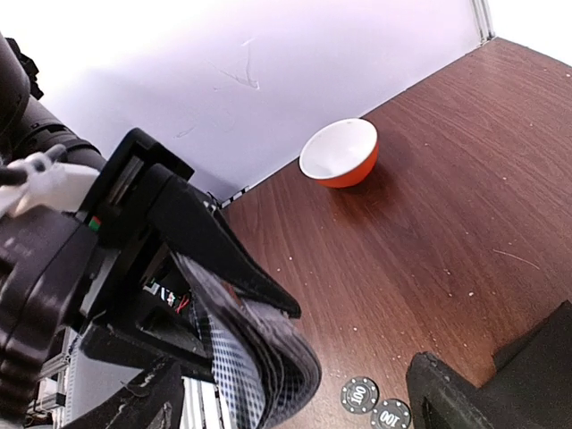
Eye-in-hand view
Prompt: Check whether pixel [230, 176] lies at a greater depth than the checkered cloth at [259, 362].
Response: yep

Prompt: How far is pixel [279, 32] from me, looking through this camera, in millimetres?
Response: around 459 mm

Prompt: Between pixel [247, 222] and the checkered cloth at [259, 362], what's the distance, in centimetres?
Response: around 42.9 cm

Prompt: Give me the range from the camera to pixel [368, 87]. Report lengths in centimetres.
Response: around 55.3 cm

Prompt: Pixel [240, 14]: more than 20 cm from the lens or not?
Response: yep

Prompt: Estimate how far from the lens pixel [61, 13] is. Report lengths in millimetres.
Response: around 331 mm

